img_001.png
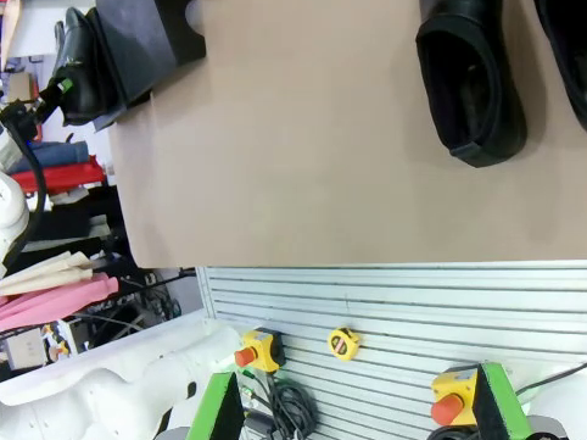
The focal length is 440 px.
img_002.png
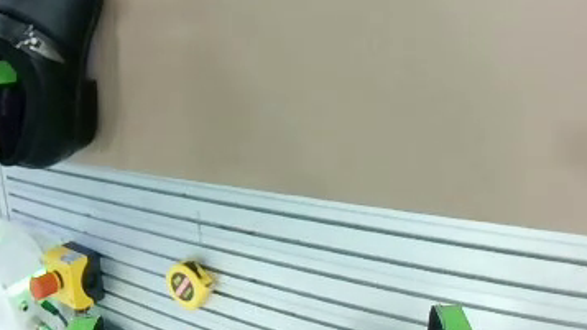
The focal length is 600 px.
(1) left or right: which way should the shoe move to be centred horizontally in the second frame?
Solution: Right
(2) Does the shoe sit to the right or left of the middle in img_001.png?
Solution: Right
